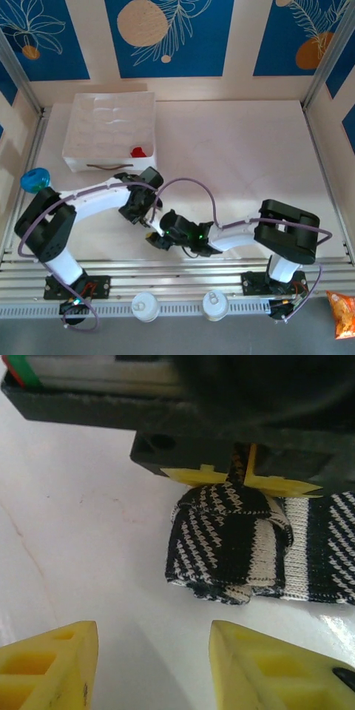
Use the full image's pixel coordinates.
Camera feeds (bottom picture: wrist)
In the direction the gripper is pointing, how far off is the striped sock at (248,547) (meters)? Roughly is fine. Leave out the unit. 0.02
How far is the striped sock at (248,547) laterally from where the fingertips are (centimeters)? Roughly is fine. right: 3
